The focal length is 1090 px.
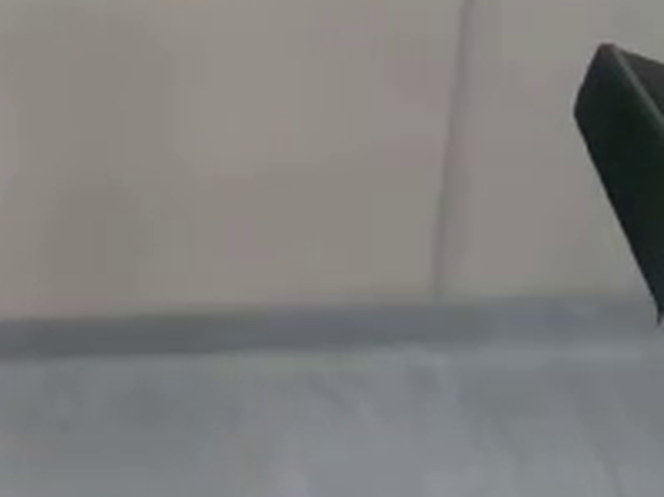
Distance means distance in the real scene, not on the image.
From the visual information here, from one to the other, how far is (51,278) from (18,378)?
0.492 feet

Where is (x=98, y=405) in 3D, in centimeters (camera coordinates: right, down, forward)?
(-19.2, 12.9, 88.3)

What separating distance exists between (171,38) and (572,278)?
370 millimetres

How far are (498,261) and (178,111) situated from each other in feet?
0.906

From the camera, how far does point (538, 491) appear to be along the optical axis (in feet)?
2.867

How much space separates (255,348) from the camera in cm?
93.7

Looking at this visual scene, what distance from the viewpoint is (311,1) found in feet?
2.158

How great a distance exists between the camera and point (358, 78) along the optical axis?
2.308 feet

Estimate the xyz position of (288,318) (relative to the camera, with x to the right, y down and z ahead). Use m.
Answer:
(-0.040, 0.059, 0.927)

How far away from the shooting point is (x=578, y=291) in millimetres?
872

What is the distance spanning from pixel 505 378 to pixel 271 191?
0.294 m

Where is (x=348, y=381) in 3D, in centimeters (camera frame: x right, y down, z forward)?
(0.8, 10.9, 92.6)

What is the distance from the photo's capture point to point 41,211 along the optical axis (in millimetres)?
736

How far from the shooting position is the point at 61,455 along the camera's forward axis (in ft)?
2.784

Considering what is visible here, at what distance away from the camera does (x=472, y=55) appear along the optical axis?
0.705 metres

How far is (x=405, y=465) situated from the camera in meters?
0.878
